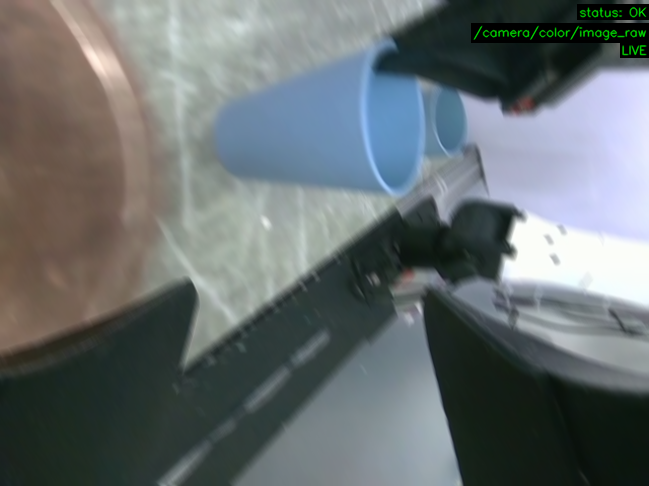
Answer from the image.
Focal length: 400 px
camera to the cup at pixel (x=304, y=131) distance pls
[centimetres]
22.6 centimetres
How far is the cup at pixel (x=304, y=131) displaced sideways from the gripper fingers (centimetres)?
Left: 0.6 centimetres
